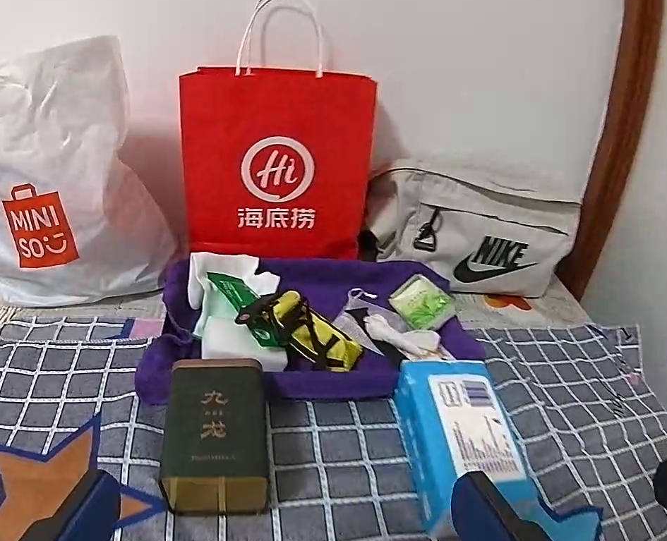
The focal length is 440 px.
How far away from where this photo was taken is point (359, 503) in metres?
0.320

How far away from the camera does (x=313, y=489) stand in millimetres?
326

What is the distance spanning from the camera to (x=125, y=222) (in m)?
0.452

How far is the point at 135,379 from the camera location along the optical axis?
1.204ft

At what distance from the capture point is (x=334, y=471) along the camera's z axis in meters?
0.343

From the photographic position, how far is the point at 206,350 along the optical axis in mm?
393

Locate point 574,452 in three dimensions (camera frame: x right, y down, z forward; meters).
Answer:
(0.262, 0.177, 0.380)

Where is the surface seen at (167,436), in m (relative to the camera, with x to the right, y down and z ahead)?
(-0.122, 0.120, 0.284)

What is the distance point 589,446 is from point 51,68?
68.0cm

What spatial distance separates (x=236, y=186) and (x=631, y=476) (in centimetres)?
58.1

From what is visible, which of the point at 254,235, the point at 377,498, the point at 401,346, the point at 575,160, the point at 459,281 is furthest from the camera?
the point at 575,160

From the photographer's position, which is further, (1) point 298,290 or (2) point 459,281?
(2) point 459,281

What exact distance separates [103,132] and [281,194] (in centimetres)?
22.7

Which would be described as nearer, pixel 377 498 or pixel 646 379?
pixel 377 498

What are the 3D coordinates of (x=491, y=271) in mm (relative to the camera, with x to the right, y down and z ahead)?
(231, -6, 608)

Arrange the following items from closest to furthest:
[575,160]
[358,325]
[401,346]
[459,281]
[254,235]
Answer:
[401,346]
[358,325]
[254,235]
[459,281]
[575,160]

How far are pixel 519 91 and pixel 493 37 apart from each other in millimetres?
103

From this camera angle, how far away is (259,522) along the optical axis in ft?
0.959

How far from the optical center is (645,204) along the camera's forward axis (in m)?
0.644

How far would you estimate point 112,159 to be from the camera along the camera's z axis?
0.408 m

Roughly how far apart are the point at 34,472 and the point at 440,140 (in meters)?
0.692

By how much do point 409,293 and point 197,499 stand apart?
0.357 meters
